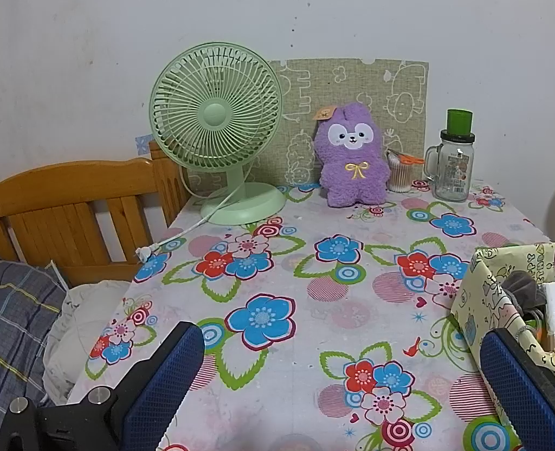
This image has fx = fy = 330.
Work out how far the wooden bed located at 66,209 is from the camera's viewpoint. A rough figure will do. approx. 31 inches
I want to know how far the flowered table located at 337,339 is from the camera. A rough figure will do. approx. 14 inches
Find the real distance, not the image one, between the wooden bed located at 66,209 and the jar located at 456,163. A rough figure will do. approx. 38 inches
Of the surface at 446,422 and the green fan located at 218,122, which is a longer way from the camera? the green fan located at 218,122
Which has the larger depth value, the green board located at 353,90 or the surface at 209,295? the green board located at 353,90
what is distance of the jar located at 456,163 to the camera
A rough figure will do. approx. 23 inches
